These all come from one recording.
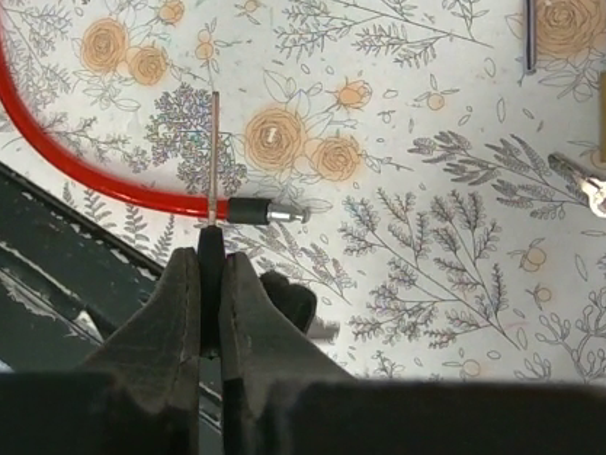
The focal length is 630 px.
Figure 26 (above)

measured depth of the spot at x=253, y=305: 10.7 centimeters
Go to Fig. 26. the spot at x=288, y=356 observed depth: 8.7 centimeters
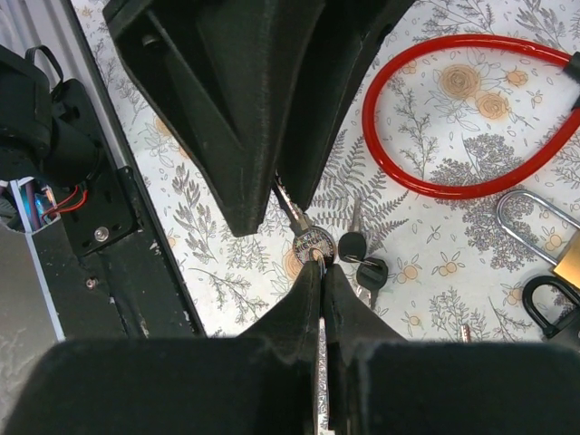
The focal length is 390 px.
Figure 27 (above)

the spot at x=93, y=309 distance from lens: 40.1 centimeters
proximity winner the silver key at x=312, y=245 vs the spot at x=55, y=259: the silver key at x=312, y=245
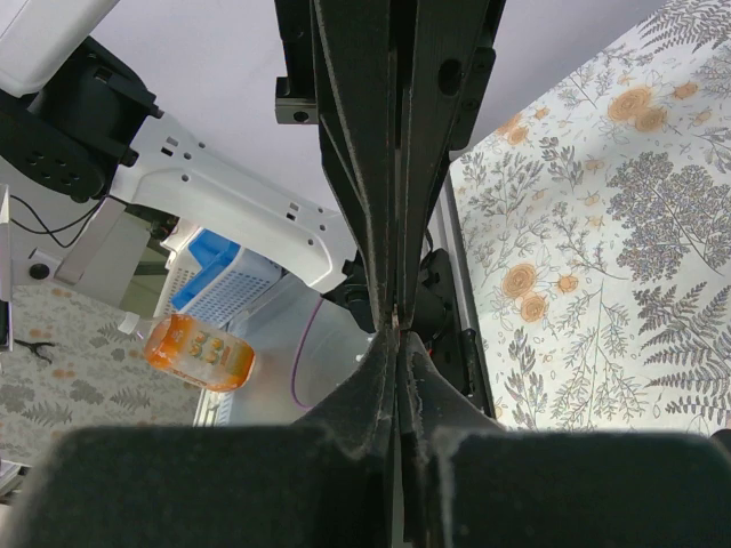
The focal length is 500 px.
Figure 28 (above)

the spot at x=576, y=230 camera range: 46.7 centimeters
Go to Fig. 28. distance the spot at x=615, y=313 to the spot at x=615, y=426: 9.4 centimeters
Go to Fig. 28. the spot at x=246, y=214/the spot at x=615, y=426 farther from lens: the spot at x=246, y=214
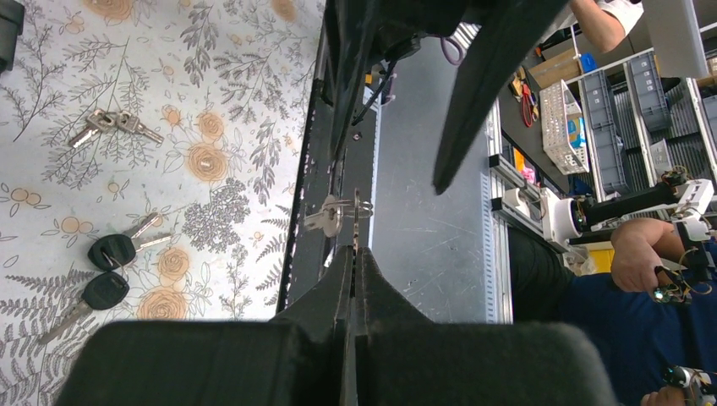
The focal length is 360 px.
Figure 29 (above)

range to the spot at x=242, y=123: 40.7 centimeters
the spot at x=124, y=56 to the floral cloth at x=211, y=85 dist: 8.2 centimeters
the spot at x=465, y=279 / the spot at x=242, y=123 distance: 48.5 centimeters
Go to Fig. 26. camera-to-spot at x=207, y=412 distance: 8.5 centimeters
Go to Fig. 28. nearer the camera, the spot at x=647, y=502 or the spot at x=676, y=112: the spot at x=647, y=502
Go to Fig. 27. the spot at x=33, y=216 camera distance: 44.5 centimeters
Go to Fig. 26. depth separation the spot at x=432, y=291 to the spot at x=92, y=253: 6.2 centimeters
